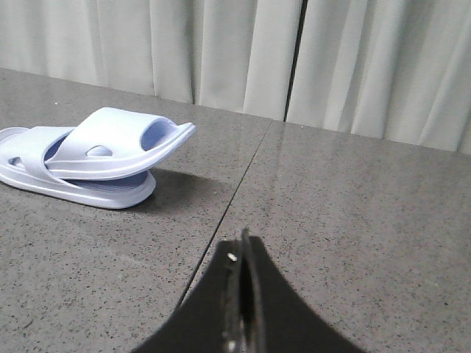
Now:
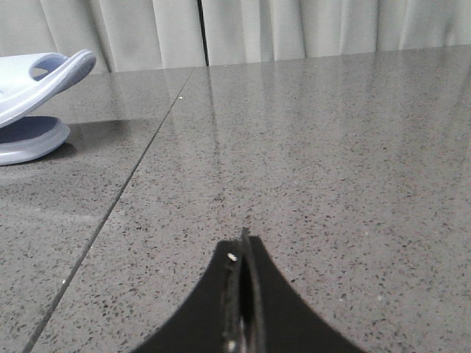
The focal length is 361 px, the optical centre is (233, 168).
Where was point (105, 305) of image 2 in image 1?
out of view
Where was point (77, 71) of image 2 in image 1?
[179, 145]
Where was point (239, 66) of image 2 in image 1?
[315, 130]
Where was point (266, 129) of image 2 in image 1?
[332, 233]
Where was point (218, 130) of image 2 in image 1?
[287, 220]
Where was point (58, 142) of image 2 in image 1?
[146, 196]
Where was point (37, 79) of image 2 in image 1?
[145, 149]
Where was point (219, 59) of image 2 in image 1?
[297, 118]
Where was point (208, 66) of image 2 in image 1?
[285, 122]
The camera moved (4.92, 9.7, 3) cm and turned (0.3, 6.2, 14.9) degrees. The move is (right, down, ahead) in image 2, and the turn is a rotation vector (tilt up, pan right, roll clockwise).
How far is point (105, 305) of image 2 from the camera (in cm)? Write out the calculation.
Same point in image 1: out of view, so can't triangulate
Estimated depth ≈ 20.6 cm
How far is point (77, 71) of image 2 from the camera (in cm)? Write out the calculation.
Same point in image 1: (179, 145)
Lens distortion: small
Without the rotation = (179, 145) rotated by (-0.3, -6.2, -14.9) degrees = (135, 166)
Disparity in y = 166 - 71 = 95 px
Pixels from centre = 166 - 168 = -2 px
Depth = (focal length * move down - pixels from centre * move ahead) / disparity = (361 * 9.7 - (-2) * 3) / 95 = (3501.7 - (-6)) / 95 = 3507.7 / 95 = 36.9 cm
